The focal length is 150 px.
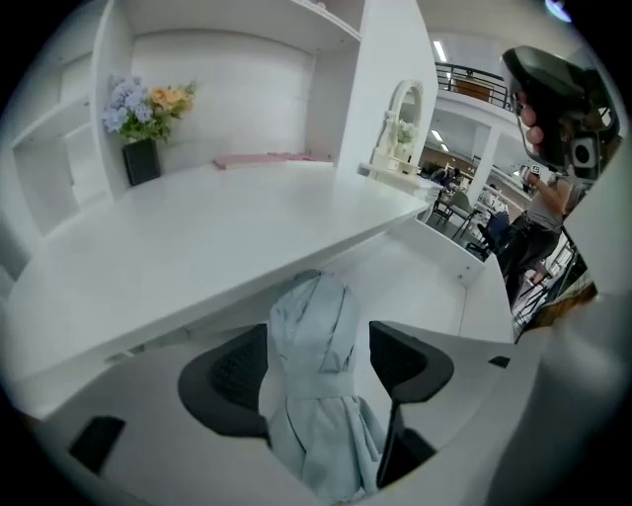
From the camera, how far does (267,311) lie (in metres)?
0.199

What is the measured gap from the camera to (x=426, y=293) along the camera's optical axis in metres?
0.264

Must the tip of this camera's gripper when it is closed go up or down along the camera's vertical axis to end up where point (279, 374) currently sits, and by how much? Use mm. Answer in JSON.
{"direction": "down", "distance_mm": 86}

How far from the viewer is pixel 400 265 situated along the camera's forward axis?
12.66 inches

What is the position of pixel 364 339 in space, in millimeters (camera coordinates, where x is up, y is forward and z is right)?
(-123, 185, 68)

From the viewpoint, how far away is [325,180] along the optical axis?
325 millimetres

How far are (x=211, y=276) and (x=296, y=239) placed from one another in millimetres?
76

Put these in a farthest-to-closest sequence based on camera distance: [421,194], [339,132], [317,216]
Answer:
[421,194], [339,132], [317,216]

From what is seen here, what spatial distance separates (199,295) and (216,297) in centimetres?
1.1

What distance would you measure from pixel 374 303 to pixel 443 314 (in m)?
0.155

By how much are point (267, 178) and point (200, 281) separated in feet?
0.862

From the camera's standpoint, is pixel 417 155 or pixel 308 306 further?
pixel 417 155

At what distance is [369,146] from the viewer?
89.3cm

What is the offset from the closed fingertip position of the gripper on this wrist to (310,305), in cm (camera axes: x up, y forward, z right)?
(0.2, 2.7, -1.4)

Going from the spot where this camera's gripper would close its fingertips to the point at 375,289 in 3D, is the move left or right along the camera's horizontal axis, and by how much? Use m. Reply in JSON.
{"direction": "right", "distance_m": 0.102}

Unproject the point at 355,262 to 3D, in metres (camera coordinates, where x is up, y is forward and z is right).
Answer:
(-0.023, 0.310, 0.082)

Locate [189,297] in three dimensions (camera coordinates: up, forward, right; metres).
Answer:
(-0.030, 0.077, -0.083)

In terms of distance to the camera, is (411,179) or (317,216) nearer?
(317,216)

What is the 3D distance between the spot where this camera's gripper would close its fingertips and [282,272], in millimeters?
50

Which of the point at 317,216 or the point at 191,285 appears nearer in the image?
the point at 191,285

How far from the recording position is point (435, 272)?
0.320 meters

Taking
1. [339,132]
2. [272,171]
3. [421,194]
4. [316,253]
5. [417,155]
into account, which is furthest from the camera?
[417,155]

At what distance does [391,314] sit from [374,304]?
0.033 m

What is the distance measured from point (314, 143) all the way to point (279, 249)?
65.5cm

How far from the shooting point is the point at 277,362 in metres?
0.149

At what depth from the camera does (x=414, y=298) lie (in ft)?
0.823

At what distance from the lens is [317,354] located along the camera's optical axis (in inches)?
4.31
